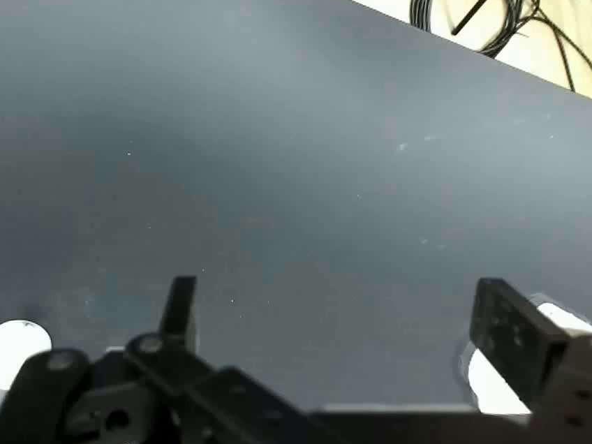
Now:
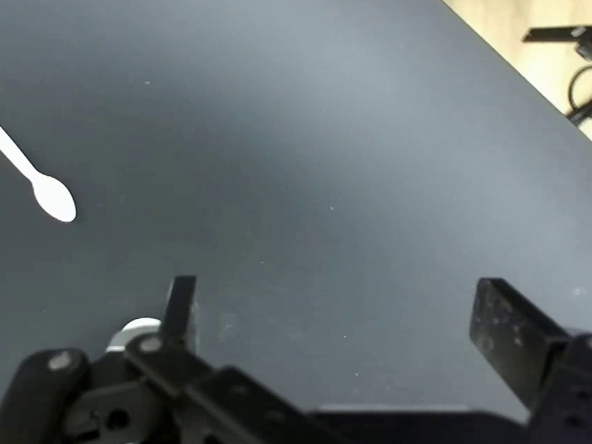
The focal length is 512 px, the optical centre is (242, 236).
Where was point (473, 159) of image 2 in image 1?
[245, 61]
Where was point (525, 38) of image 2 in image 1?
out of view
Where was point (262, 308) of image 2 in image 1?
[113, 275]
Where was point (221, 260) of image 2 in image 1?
[50, 244]
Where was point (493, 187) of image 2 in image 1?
[278, 81]
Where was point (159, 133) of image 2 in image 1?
out of view
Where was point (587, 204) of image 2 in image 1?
[376, 65]
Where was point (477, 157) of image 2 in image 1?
[248, 57]
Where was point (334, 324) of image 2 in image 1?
[189, 265]
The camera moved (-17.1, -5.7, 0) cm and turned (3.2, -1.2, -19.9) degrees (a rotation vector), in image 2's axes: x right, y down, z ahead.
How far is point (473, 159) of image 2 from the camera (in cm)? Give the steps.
Same point in image 1: (245, 61)
Lens distortion: small
With the camera's turn undone = (245, 61) rotated by (-3.2, 1.2, 19.9) degrees = (309, 105)
Shift in x = 309 − 473 = -164 px
Pixels from centre = 309 − 242 = 67 px
Depth = (focal length × move right − pixels from centre × move ahead) ÷ shift = (512 × (-17.1) − 67 × 0) ÷ (-164) = (-8755.2 − 0) ÷ (-164) = -8755.2 ÷ (-164) = 53.4 cm
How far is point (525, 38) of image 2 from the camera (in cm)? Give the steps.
Same point in image 1: out of view, so can't triangulate
Estimated depth ≈ 129.1 cm
